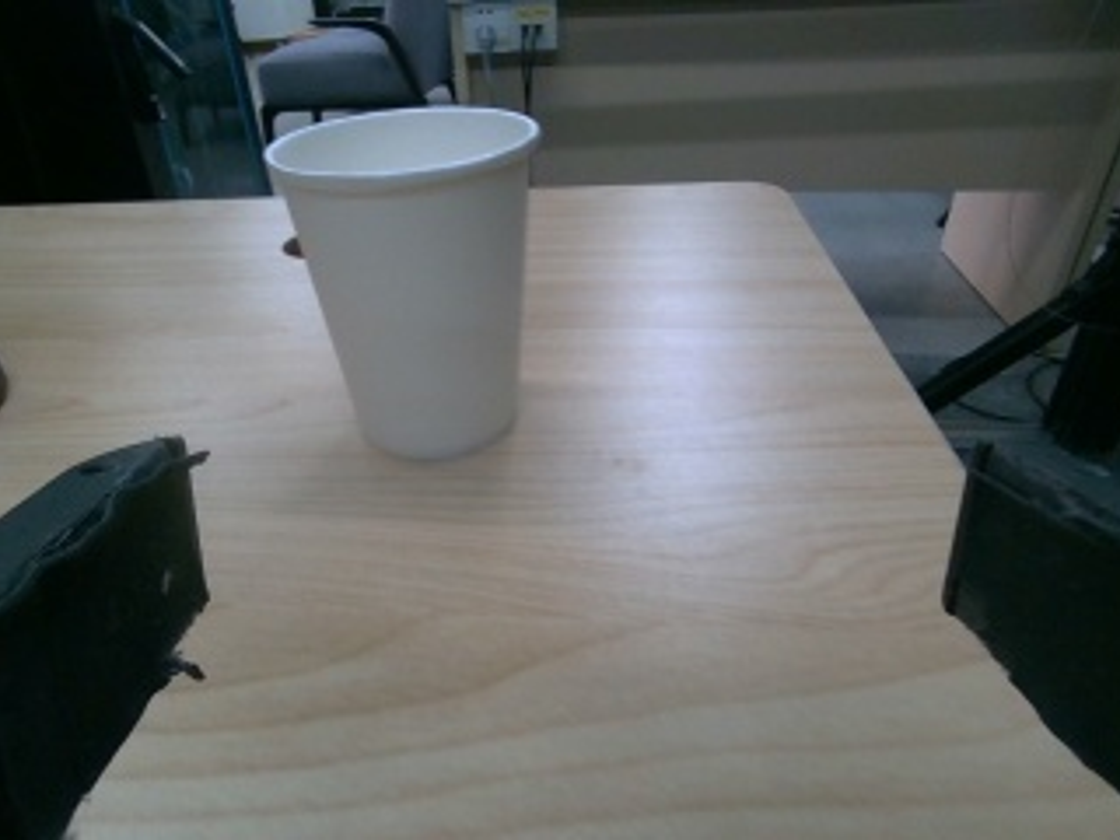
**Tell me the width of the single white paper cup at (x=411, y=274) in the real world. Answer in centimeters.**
6.0 centimeters

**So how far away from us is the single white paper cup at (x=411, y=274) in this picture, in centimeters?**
19.7 centimeters

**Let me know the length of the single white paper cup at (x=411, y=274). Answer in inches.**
4.3 inches

